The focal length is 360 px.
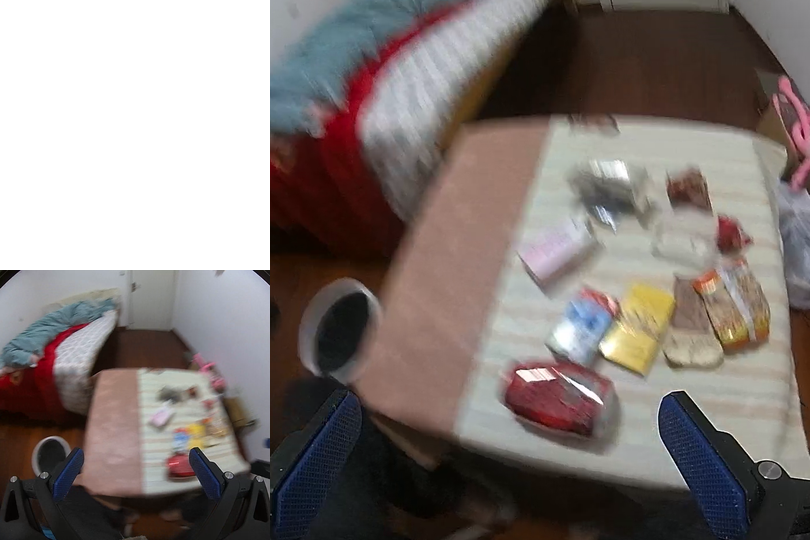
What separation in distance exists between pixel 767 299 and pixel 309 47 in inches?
68.17

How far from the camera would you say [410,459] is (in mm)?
488

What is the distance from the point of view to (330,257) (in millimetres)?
1309

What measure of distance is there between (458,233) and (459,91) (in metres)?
0.464

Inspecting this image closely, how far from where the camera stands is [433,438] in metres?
0.421

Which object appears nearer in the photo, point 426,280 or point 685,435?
point 685,435

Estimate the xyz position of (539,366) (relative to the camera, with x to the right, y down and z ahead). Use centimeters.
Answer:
(0.0, 10.2, 36.7)

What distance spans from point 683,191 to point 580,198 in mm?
161

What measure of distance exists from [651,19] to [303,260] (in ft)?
8.285

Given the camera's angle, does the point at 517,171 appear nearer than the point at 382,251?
Yes

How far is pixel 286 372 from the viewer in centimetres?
105.6

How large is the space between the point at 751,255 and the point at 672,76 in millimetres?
1409

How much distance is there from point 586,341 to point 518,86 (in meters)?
1.603

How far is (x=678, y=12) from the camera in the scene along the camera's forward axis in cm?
191.5

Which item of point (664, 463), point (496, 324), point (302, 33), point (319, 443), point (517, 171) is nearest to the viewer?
point (319, 443)

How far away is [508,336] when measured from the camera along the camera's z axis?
45.4 cm

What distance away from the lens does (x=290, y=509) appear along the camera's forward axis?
55 mm

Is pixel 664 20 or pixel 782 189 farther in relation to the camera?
pixel 664 20

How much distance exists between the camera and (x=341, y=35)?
1.036 metres

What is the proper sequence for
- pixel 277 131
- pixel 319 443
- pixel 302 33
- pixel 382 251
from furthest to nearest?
pixel 302 33 → pixel 382 251 → pixel 277 131 → pixel 319 443

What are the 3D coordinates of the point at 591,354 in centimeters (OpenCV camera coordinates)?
(5.8, 9.4, 39.0)

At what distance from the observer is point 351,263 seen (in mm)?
1251

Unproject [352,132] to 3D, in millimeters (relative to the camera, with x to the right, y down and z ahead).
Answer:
(-468, -361, 771)
